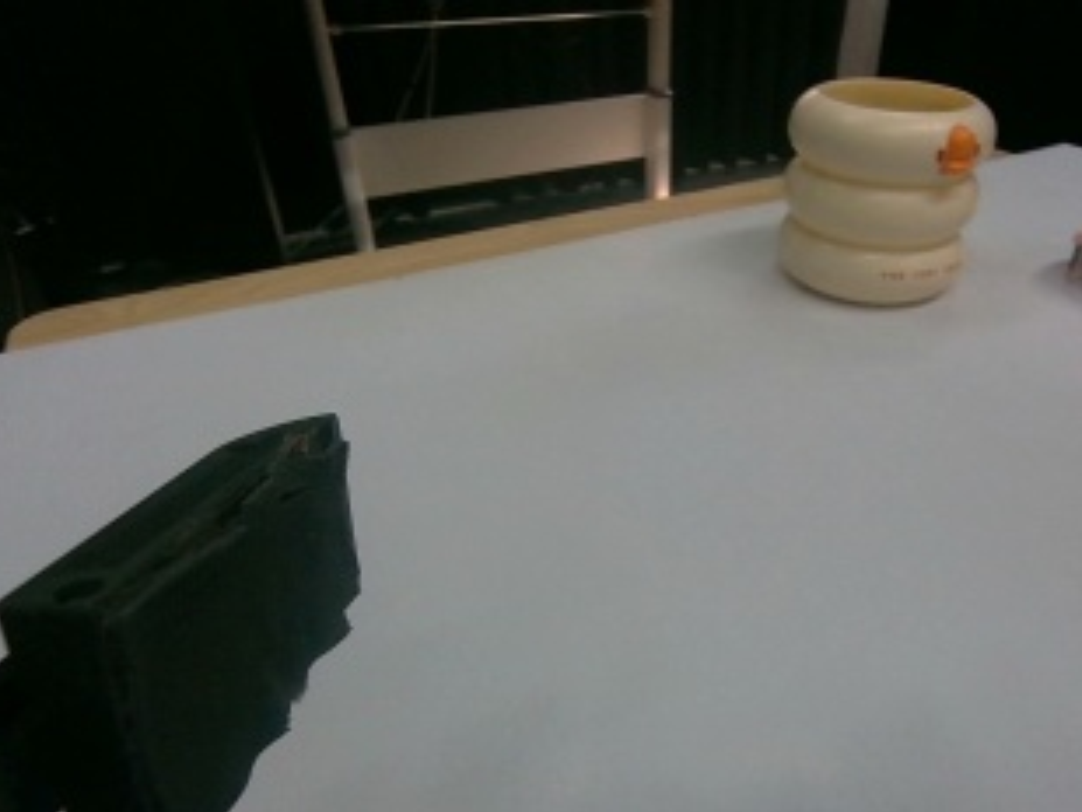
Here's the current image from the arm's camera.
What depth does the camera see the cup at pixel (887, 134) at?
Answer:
approx. 35.9 cm
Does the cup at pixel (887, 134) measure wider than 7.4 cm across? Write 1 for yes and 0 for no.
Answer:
1
